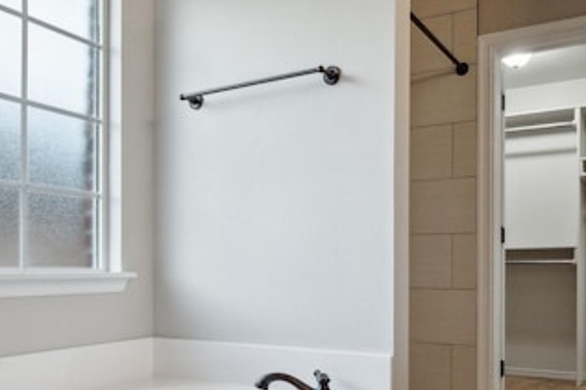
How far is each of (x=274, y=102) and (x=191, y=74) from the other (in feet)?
1.42

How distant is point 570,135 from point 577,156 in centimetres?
22

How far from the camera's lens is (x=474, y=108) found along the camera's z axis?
2756mm

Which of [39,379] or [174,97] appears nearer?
[39,379]

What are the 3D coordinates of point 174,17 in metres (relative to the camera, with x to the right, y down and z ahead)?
(-0.45, -0.68, 2.28)

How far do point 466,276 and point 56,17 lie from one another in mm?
2073

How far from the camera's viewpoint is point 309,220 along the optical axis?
182 cm

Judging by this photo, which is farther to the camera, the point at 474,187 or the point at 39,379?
the point at 474,187

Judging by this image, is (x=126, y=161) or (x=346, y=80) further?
(x=126, y=161)

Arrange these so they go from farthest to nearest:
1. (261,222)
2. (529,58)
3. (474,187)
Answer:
(529,58) > (474,187) > (261,222)

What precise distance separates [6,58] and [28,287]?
2.45 feet

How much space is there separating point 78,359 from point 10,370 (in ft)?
0.74

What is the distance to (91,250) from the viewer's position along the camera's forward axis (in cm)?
213

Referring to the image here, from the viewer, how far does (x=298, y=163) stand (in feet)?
6.11

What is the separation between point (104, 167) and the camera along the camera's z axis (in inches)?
86.0

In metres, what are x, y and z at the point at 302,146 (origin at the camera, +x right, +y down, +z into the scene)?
(0.04, -0.15, 1.86)

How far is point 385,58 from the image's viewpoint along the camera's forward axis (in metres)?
1.71

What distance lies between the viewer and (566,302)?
4.01m

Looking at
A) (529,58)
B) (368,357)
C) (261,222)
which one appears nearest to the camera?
(368,357)

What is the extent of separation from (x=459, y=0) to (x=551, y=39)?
55cm

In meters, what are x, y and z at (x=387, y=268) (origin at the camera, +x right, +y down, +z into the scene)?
(0.29, 0.23, 1.63)

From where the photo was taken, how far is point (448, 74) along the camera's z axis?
287cm

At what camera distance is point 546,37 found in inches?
105
